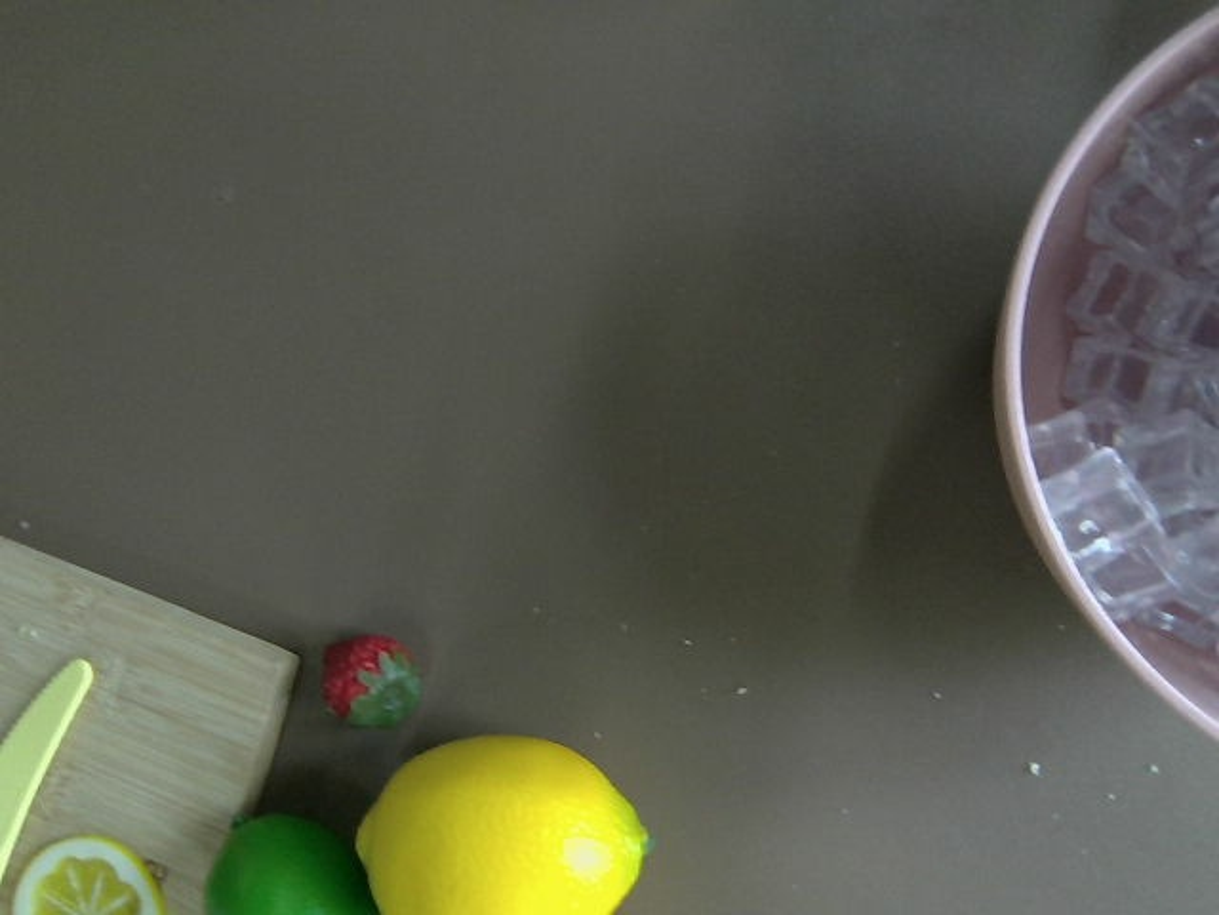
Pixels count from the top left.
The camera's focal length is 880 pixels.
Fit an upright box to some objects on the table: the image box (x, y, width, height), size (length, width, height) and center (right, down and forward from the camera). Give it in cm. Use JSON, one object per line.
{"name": "red strawberry", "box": [322, 635, 101, 93], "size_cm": [3.2, 2.8, 3.0], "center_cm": [-8.1, 7.8, 31.3]}

